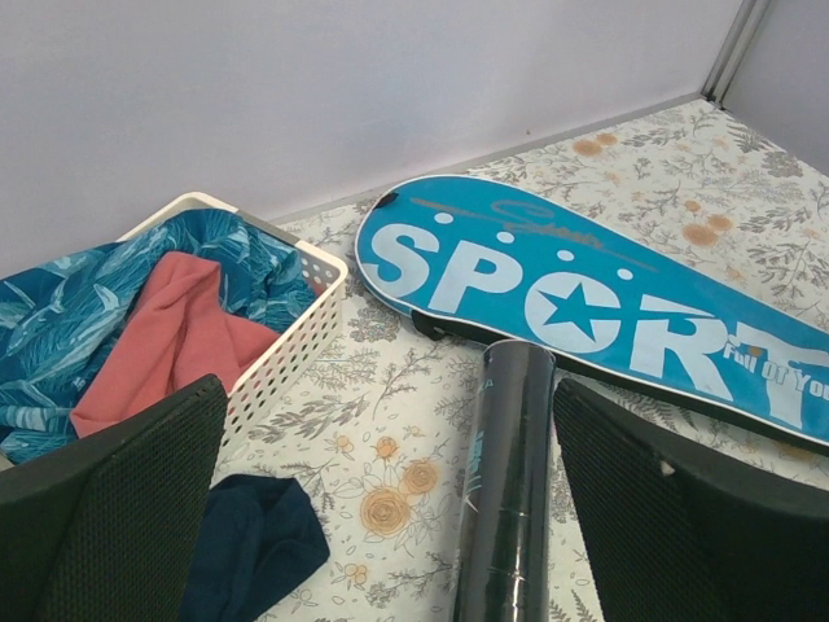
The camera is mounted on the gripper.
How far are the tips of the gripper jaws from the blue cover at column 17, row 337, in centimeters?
37.4
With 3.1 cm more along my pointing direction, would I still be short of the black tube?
Yep
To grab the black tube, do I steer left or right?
right
